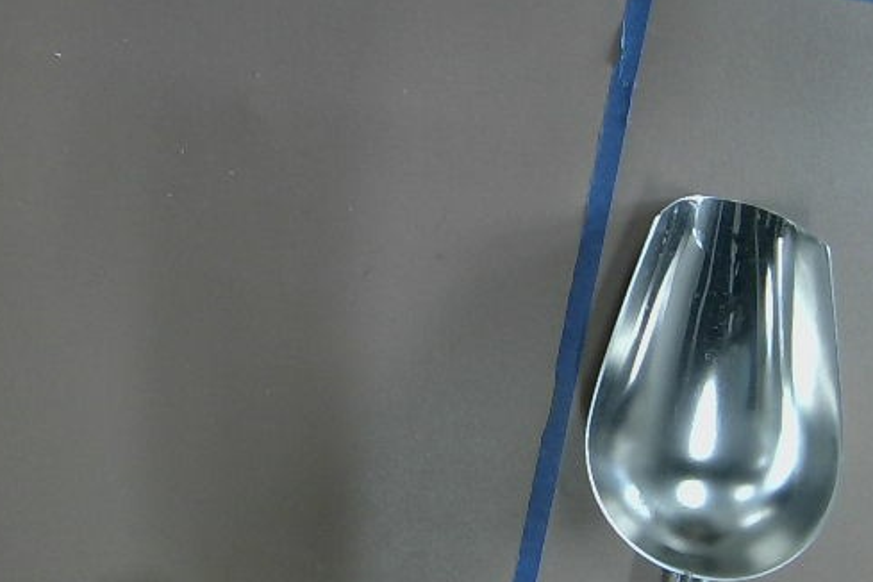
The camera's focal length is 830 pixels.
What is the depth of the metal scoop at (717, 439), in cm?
32.2
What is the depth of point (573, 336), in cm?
35.5
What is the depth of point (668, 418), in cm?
33.6
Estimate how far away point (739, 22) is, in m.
0.34
